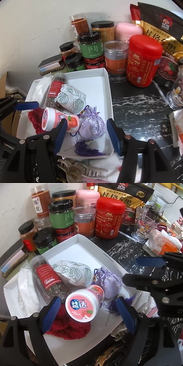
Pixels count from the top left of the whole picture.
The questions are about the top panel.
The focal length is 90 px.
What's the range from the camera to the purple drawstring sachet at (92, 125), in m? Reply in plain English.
The purple drawstring sachet at (92, 125) lies at roughly 0.189 m from the camera.

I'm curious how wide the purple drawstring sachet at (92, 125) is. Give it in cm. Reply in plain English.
The real width of the purple drawstring sachet at (92, 125) is roughly 5.9 cm.

